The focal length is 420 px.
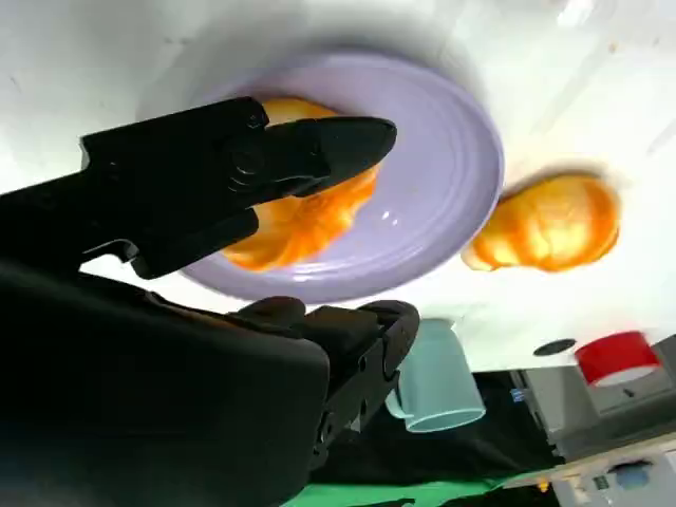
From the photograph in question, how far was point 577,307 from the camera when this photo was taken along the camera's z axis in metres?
0.462

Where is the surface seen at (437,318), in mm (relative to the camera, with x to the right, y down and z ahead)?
(102, 63, 425)

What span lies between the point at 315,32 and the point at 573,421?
2.186 metres

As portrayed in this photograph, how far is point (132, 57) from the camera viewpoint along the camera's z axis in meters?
0.166

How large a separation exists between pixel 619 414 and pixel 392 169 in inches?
81.41

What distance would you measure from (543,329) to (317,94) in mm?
442

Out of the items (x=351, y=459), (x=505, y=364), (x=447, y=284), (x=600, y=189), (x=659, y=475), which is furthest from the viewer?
(x=659, y=475)

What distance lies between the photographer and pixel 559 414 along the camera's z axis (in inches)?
75.42

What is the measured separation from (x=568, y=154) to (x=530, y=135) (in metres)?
0.036

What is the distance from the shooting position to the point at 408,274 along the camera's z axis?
30.1 centimetres

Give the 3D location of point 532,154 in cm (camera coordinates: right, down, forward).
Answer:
(11.7, -6.2, 24.8)

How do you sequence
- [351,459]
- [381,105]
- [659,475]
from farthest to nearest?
[659,475] > [351,459] > [381,105]

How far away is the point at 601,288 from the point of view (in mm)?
428

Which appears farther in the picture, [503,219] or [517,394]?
[517,394]

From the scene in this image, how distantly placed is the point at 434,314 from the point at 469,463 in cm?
63.6

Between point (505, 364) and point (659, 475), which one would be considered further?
point (659, 475)

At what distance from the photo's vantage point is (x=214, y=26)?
16.2 cm

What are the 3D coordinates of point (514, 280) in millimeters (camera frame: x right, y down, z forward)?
(163, 21, 380)

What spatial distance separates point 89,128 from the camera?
189 millimetres

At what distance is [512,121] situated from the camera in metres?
0.225

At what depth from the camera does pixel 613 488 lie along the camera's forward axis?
6.161ft

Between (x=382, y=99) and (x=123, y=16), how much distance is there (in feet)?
0.361

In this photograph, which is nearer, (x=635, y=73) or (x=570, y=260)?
(x=635, y=73)
